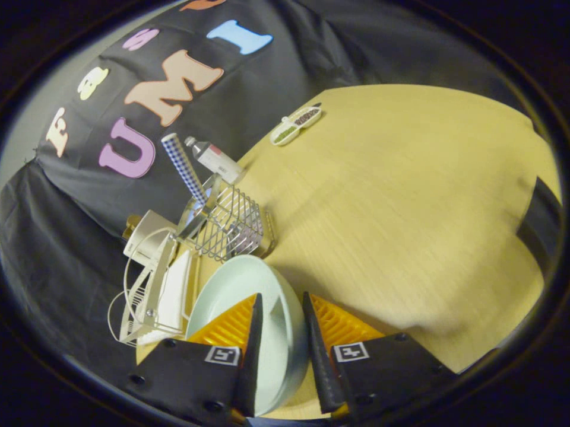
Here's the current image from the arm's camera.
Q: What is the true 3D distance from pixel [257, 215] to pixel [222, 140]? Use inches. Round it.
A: 25 in
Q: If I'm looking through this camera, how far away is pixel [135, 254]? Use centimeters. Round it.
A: 45 cm
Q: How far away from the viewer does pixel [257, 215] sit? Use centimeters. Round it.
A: 24 cm
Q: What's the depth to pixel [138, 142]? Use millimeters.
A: 622 mm
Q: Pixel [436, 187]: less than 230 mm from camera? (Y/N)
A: Y
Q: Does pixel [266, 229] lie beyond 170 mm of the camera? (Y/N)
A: Y
